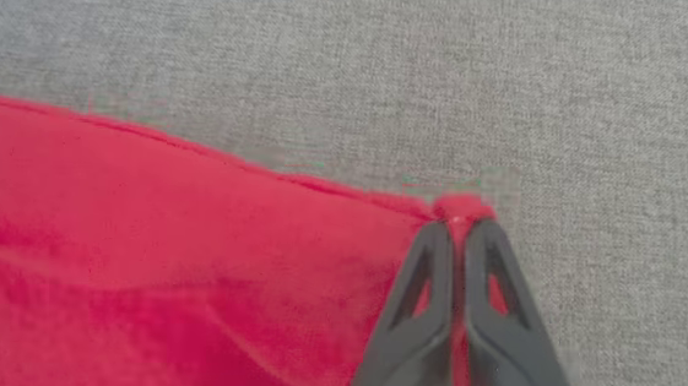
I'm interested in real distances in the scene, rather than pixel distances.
**Question:** How far do you reckon point column 98, row 243 is from point column 90, row 83? Tell me briefly.
**Answer:** Around 5.3 cm.

**Question:** At what distance from the camera does point column 150, row 246 appear? Answer in a sentence.
**Answer:** It's 15.2 cm away.

**Question:** Okay, point column 342, row 123 versus point column 223, row 338: which one's closer to the camera? Answer in a sentence.
**Answer:** The closer one is point column 223, row 338.

**Question:** What's nearer the camera in this picture, point column 90, row 83 or point column 98, row 243? Answer in a sentence.
**Answer:** Point column 98, row 243 is the nearer one.

**Question:** how far away is point column 654, row 337 from the camera in this shot
Answer in a sentence.
**Answer:** I'd estimate 14.2 cm.

**Question:** Determine the distance from point column 342, row 123 to point column 150, row 246. Answer in a sentence.
**Answer:** I'd say 5.9 cm.

**Question:** What's the camera depth reading for point column 274, row 211? Tell me briefly.
**Answer:** 14.8 cm.

